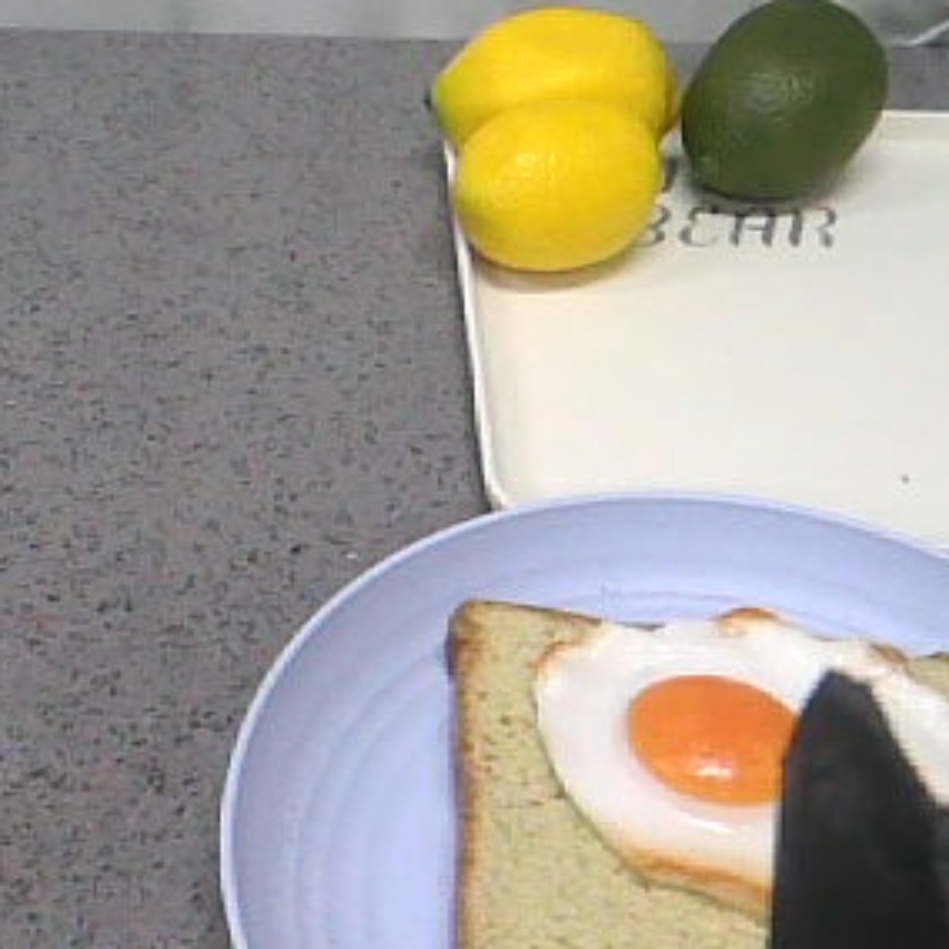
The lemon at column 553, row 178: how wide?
70 millimeters
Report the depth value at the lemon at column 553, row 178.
538 millimeters
